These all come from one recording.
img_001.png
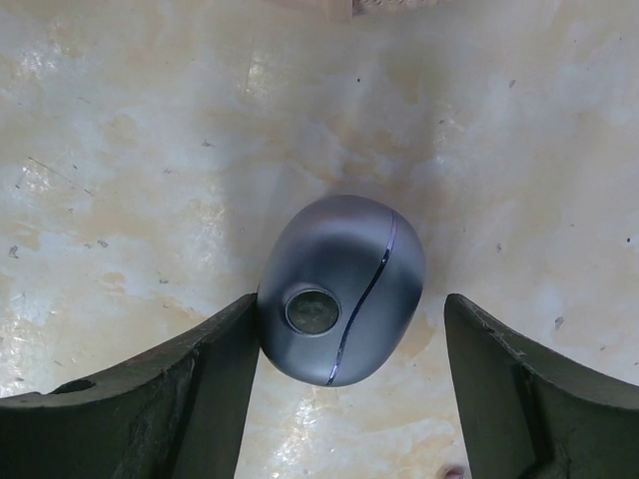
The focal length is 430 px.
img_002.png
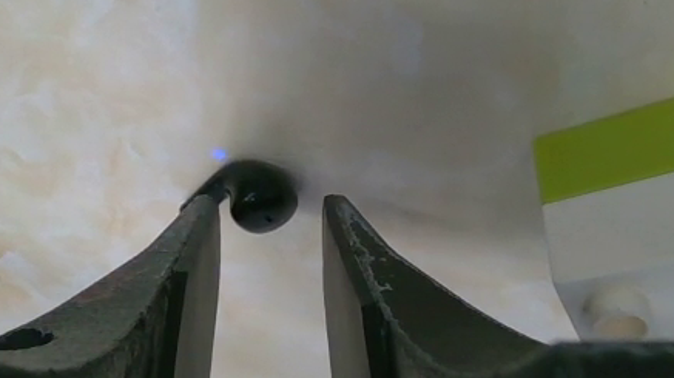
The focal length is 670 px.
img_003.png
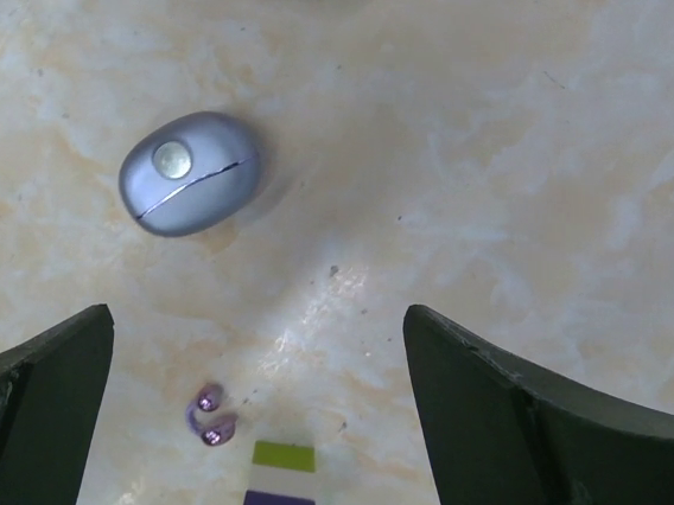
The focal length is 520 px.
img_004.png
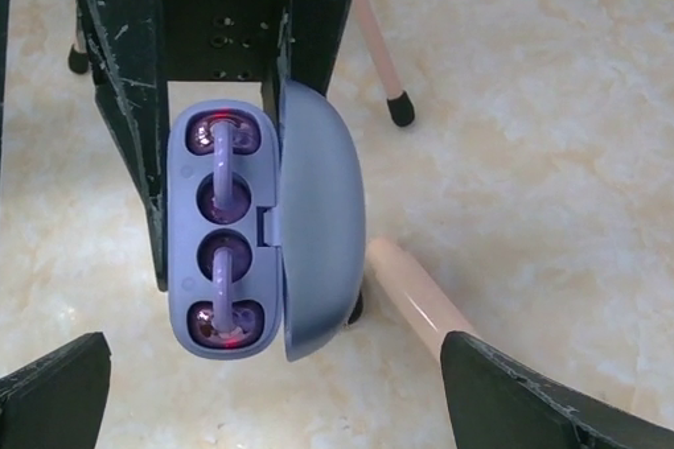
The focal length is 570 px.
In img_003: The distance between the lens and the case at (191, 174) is 21.5 centimetres.
